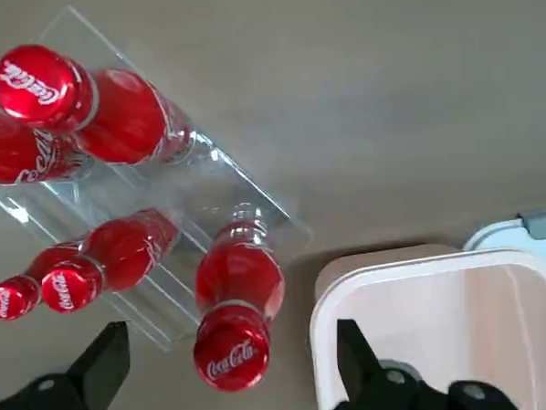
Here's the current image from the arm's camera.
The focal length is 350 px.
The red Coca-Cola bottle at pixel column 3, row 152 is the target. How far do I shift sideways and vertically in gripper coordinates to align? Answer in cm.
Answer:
16.6cm to the left / 7.6cm up.
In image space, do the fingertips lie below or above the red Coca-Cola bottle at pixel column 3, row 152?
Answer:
Below.
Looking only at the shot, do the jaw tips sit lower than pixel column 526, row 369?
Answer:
No.
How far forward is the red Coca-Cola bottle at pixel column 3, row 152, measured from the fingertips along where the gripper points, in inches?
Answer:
3.8in.
